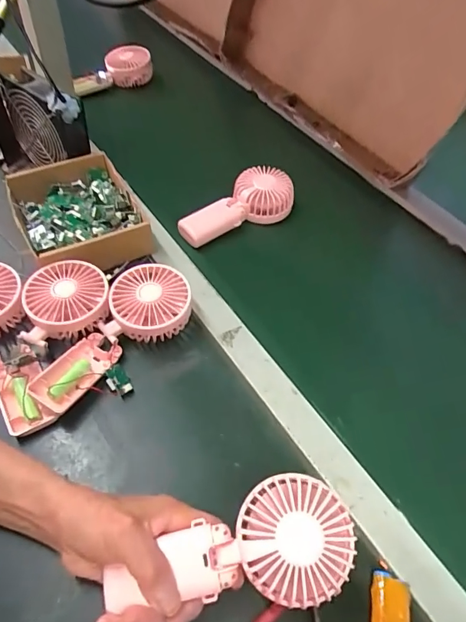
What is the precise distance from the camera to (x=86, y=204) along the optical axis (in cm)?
54.7

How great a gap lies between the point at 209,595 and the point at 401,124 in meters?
1.38

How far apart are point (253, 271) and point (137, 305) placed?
0.623 ft

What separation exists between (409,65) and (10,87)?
0.99 metres

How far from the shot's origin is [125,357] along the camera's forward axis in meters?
0.45

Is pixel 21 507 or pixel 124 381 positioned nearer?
pixel 21 507

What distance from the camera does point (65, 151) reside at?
0.56 meters

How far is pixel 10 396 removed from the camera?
1.360ft

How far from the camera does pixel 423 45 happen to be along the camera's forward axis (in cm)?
104.4

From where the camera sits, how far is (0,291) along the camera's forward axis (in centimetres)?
44.9

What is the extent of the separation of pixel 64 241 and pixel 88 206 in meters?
0.07

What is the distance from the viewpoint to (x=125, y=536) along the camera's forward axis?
0.29 metres

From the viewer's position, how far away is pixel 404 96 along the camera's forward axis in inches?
46.07

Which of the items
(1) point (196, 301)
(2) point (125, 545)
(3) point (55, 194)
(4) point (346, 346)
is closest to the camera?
(2) point (125, 545)

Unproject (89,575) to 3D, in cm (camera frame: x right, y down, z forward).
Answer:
(-10.8, 19.9, 31.5)

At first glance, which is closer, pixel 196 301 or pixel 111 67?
pixel 196 301

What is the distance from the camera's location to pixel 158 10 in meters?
0.99

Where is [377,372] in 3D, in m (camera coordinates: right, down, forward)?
(0.230, 0.097, 0.665)

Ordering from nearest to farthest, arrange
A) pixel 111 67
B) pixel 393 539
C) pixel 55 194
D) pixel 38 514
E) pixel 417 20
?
pixel 38 514 < pixel 393 539 < pixel 55 194 < pixel 111 67 < pixel 417 20

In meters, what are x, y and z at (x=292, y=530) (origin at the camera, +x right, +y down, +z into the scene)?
(0.043, 0.157, 0.300)

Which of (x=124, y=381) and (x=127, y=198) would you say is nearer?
(x=124, y=381)

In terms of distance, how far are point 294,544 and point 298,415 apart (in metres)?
0.15

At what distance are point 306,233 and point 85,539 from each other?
43.9 centimetres
